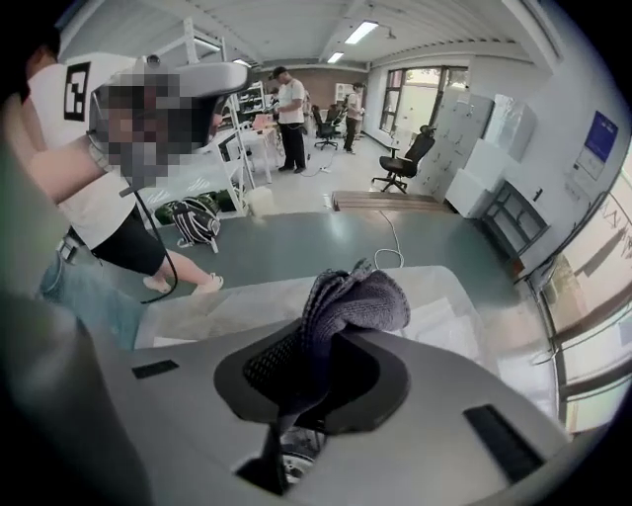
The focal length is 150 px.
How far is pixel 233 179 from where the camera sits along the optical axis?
201.7 centimetres

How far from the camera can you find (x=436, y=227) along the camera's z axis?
1.327 m

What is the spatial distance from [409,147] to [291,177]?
2.803 m

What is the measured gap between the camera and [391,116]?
3.079 meters

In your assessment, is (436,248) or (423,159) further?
(423,159)

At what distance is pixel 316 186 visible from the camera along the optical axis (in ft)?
7.438

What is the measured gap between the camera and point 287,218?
4.345 ft

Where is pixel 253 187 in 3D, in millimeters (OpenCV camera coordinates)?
(-778, -741, 1686)

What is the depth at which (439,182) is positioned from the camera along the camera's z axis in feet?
6.006

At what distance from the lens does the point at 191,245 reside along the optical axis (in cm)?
112.9

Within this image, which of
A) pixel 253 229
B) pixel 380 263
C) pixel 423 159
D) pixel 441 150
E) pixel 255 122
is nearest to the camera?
pixel 380 263

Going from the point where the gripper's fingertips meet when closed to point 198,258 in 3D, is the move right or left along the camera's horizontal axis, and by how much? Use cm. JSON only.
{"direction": "left", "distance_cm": 96.7}

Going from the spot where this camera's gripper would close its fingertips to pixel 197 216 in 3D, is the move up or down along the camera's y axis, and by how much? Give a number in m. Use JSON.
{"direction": "up", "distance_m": 0.288}

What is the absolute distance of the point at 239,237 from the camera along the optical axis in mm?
1189

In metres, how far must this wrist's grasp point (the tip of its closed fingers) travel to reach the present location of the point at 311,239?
1.077

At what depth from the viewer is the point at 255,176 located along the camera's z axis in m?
2.519

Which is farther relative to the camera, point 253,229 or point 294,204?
point 294,204

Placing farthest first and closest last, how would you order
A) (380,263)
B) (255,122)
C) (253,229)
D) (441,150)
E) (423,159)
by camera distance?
(255,122)
(423,159)
(441,150)
(253,229)
(380,263)

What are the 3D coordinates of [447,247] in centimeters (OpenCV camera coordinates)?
(126.8, 0.0, 117.4)

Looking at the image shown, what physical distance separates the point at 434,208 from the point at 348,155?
228.2 centimetres

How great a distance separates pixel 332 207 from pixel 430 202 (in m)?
1.474

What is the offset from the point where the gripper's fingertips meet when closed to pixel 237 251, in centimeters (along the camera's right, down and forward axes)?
(-61.8, -2.2, 99.5)

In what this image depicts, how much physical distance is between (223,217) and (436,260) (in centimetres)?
213.1

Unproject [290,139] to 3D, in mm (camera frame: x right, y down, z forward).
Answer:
(-429, -1788, 2152)

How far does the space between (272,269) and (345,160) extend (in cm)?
293.1

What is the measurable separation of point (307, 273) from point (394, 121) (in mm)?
4617

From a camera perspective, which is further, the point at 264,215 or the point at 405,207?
the point at 405,207
